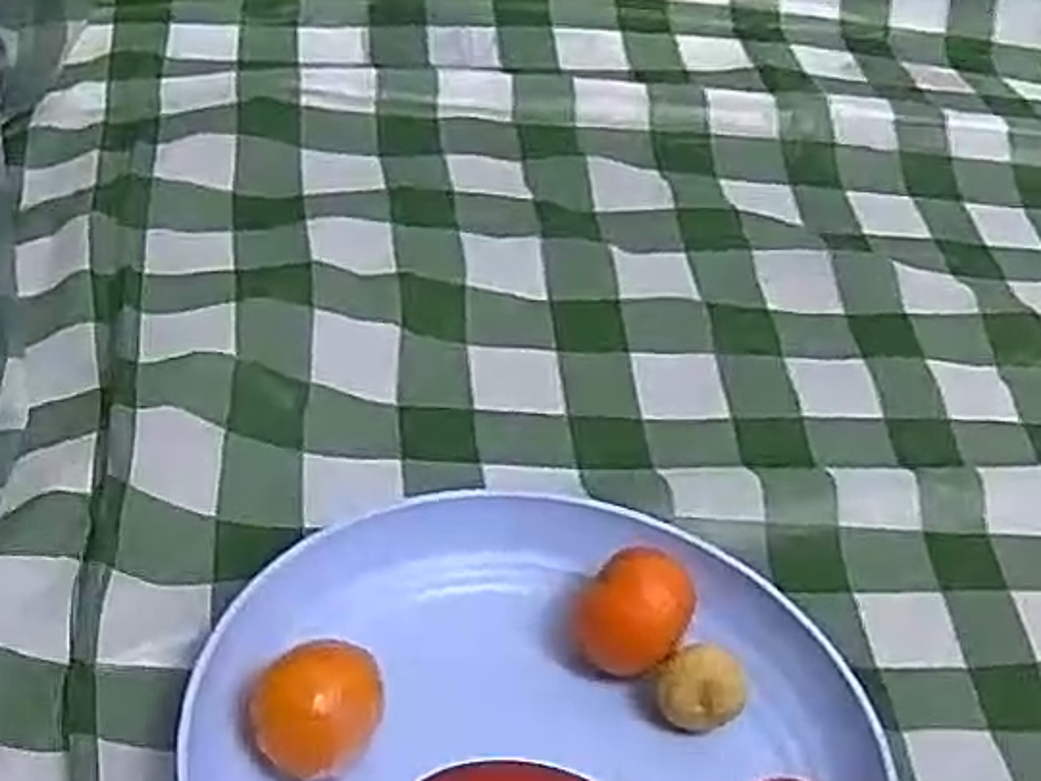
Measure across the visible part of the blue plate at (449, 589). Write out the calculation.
Real size ≈ 19.6 cm
Edge pixels: (179, 721), (880, 726)
Size in pixels = √((880 − 179)² + (726 − 721)²) = 701 px
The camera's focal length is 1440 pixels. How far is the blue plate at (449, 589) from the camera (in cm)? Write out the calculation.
Distance = focal length × real size / size in pixels = 1440 × 19.6 / 701 = 40.3 cm
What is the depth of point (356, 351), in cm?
49.2
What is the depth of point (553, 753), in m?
0.40
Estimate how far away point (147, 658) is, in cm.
39.7
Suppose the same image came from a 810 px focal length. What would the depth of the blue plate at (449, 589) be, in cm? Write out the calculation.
Distance = focal length × real size / size in pixels = 810 × 19.6 / 701 = 22.6 cm
